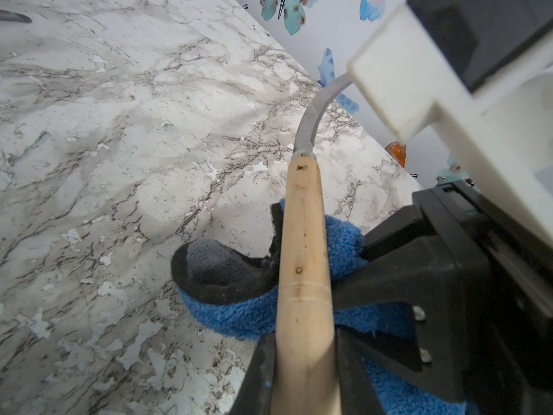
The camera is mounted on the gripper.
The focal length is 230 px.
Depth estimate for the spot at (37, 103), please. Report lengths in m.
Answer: 0.208
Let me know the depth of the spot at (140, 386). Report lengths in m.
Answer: 0.143
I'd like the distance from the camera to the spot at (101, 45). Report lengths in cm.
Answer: 27.0
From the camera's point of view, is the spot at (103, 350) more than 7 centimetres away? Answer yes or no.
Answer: yes
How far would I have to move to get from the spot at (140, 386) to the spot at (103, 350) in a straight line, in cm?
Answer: 2.9
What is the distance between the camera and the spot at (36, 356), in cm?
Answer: 13.5
